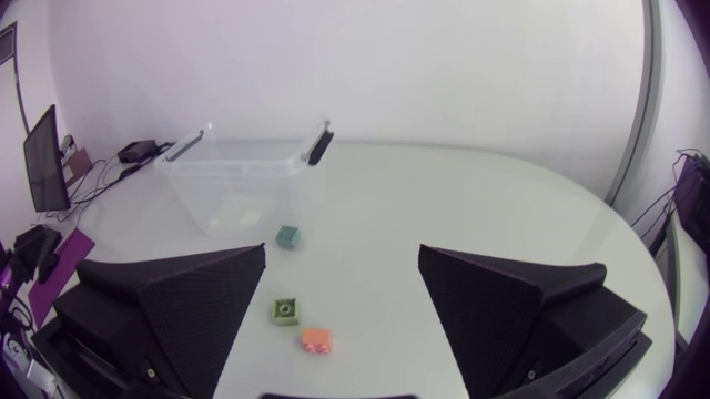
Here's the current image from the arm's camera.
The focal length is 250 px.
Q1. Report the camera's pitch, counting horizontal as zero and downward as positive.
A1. 38°

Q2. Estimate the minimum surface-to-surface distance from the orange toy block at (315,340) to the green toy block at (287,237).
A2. 16.1 centimetres

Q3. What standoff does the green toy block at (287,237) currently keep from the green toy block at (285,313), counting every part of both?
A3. 10.7 centimetres

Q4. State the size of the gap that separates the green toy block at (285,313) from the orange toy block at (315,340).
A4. 2.5 centimetres

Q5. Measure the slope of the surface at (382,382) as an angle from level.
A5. 0°

